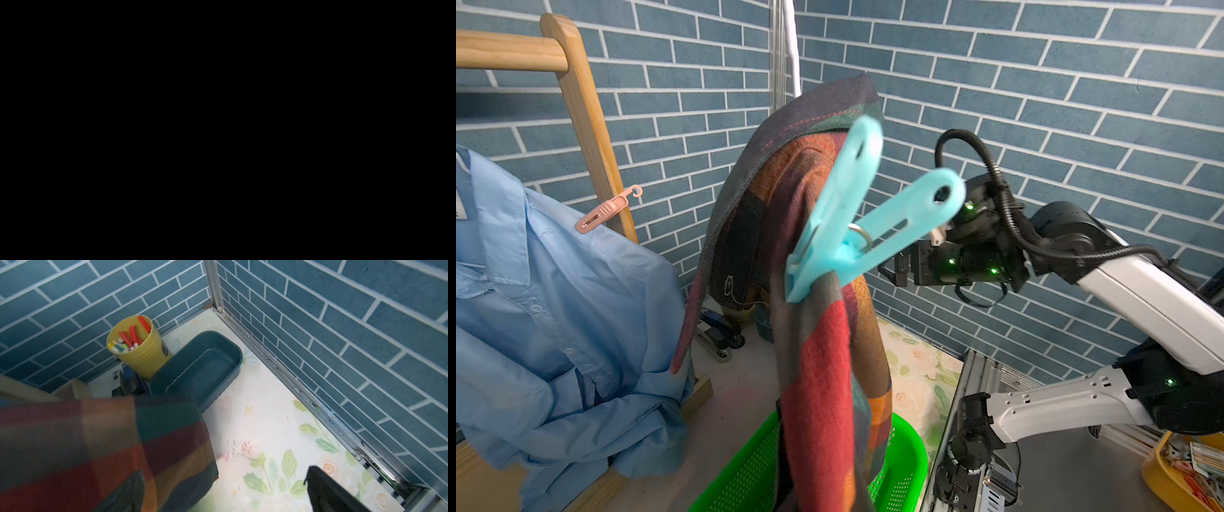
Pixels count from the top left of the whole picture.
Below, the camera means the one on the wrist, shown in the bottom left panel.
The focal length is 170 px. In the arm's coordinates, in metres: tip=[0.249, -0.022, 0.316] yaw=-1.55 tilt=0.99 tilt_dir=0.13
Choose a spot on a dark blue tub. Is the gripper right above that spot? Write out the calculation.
Dark blue tub: pixel (201, 369)
Spot straight below the gripper: (246, 479)
Error right in the picture ~ -0.123 m
Error up in the picture ~ 0.279 m
Picture right, in the arm's axes = (cos(yaw), sin(yaw)) = (cos(-1.55), sin(-1.55)) = (0.021, -1.000)
Picture up, in the arm's axes = (-sin(yaw), cos(yaw)) = (1.000, 0.021)
Move = error right * picture right + error up * picture up = -0.123 * (0.021, -1.000) + 0.279 * (1.000, 0.021) = (0.276, 0.129) m
New position = tip + move = (0.249, -0.022) + (0.276, 0.129) = (0.525, 0.107) m
Length of the move = sqrt(0.276**2 + 0.129**2) = 0.305 m
Lined up (within 0.02 m)? 0.305 >= 0.02, so no
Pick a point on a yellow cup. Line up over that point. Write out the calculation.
Yellow cup: pixel (139, 351)
Spot straight below the gripper: (246, 479)
Error right in the picture ~ -0.234 m
Error up in the picture ~ 0.246 m
Picture right, in the arm's axes = (cos(yaw), sin(yaw)) = (cos(-1.55), sin(-1.55)) = (0.021, -1.000)
Picture up, in the arm's axes = (-sin(yaw), cos(yaw)) = (1.000, 0.021)
Move = error right * picture right + error up * picture up = -0.234 * (0.021, -1.000) + 0.246 * (1.000, 0.021) = (0.241, 0.239) m
New position = tip + move = (0.249, -0.022) + (0.241, 0.239) = (0.490, 0.217) m
Length of the move = sqrt(0.241**2 + 0.239**2) = 0.339 m
Lined up already (within 0.02 m)? 0.339 >= 0.02, so no
